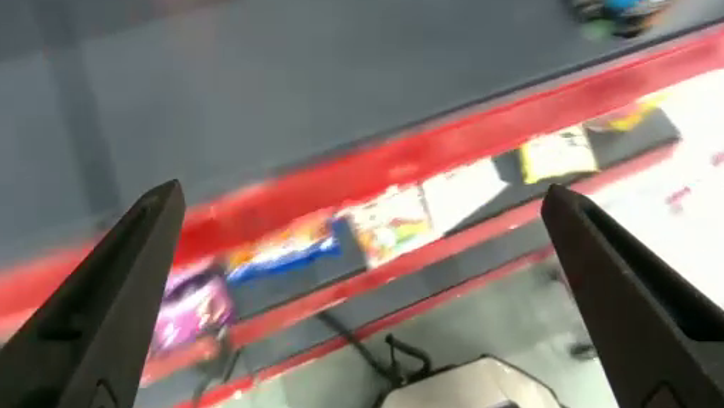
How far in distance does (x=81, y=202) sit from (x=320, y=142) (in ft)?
0.473

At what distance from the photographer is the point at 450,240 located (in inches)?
29.01

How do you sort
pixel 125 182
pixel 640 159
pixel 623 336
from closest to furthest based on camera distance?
pixel 623 336
pixel 125 182
pixel 640 159

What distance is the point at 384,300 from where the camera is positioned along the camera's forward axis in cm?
106.3

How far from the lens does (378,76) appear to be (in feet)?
1.040

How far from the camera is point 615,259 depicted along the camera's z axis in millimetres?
103

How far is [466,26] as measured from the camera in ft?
1.128

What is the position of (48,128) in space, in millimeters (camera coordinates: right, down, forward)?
(-192, -46, 271)

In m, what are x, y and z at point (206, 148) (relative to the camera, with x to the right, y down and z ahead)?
(-0.095, -0.033, 0.279)

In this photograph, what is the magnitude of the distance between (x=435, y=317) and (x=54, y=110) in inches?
39.51

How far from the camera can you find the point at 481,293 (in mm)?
1194

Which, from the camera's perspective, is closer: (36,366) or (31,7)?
(36,366)

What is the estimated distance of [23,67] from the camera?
0.938 feet

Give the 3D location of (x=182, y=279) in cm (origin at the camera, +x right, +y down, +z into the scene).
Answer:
(-24.7, 10.5, 61.8)

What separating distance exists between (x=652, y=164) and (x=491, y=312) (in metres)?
0.515

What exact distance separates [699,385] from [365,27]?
30.1 centimetres

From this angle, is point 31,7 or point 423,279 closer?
point 31,7

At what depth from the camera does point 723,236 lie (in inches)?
55.71

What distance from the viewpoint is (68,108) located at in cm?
27.8

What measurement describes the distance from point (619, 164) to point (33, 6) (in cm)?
84.1

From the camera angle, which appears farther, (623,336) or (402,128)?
(402,128)

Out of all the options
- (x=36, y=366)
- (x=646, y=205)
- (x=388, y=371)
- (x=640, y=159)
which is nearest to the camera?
(x=36, y=366)

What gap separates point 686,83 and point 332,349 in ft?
2.712
